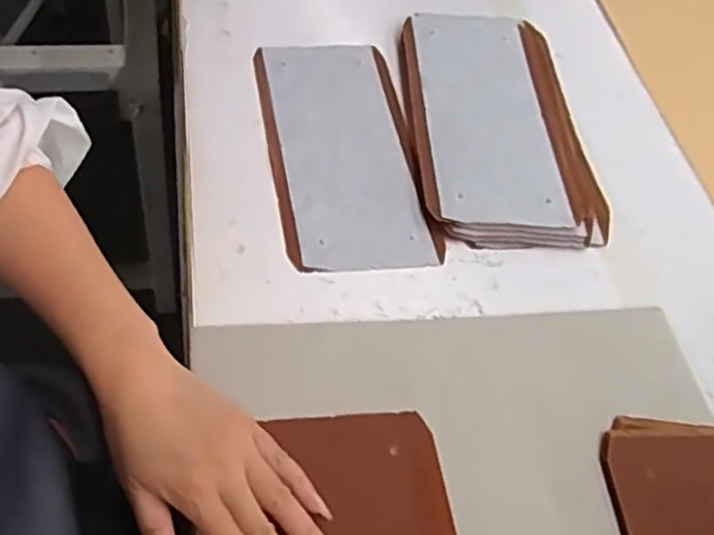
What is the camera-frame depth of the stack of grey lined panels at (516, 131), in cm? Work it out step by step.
Edge pixels: (504, 18), (504, 249)
Actual size parallel to the image plane ≈ 21.1 cm
Apparent size = 249 − 18 = 231 px
Focal length ≈ 670 px
Depth = focal length × actual size ÷ apparent size = 670 × 21.1 ÷ 231 = 61.2 cm
